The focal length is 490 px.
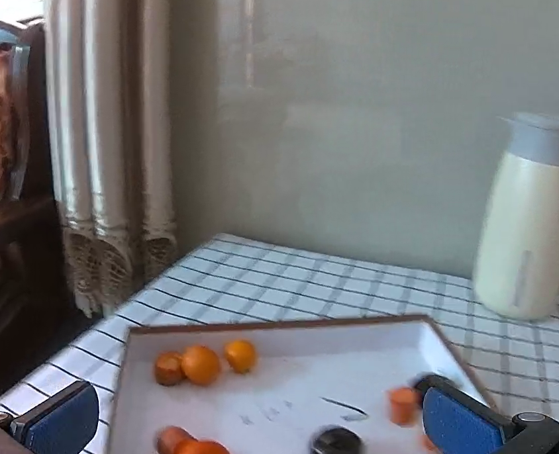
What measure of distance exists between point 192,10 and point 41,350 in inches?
26.37

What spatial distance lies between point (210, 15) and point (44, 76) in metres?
0.310

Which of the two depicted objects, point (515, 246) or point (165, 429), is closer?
point (165, 429)

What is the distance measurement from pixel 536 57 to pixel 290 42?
1.207 feet

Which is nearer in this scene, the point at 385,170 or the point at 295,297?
the point at 295,297

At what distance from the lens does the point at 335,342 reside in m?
0.519

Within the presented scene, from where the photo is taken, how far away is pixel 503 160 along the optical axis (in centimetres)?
59.3

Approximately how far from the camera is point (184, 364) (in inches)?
18.03

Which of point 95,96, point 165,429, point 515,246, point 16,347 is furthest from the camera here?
point 16,347

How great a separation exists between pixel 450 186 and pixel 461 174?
2.5 cm

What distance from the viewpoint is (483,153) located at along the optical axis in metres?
0.672

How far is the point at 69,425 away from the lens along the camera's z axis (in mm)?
109

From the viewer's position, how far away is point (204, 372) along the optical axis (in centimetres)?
45.4

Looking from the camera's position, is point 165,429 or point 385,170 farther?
point 385,170

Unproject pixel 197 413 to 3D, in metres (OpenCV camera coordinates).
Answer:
(-0.075, 0.171, 0.427)

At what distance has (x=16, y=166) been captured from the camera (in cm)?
80.1

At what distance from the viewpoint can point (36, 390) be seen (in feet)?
1.424

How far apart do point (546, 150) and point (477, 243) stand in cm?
21.1

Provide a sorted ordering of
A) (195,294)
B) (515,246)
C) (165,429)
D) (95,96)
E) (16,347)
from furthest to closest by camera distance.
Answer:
(16,347) → (95,96) → (195,294) → (515,246) → (165,429)

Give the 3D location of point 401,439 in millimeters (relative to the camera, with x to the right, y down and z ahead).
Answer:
(110, 187, 403)

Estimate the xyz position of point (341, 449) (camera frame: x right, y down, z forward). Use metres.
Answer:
(0.050, 0.175, 0.361)

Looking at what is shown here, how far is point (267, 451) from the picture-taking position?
0.386 metres

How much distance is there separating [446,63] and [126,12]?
0.486 m
